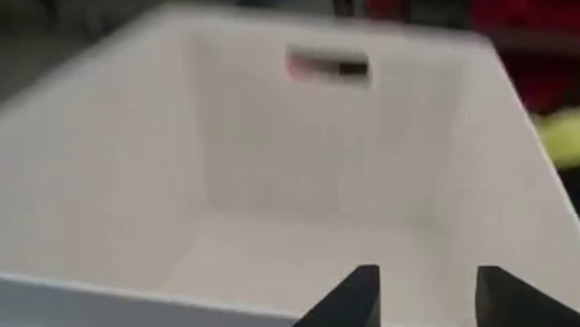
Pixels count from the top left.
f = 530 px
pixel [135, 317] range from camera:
7.7 inches.
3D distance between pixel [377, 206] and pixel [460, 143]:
4.6 inches.
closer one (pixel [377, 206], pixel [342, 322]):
Pixel [342, 322].
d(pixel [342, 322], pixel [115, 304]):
5.4 inches.
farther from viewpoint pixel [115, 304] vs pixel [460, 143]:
Pixel [460, 143].
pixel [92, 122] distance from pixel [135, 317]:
9.0 inches.
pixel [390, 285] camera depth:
18.7 inches.
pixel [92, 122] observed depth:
15.5 inches.
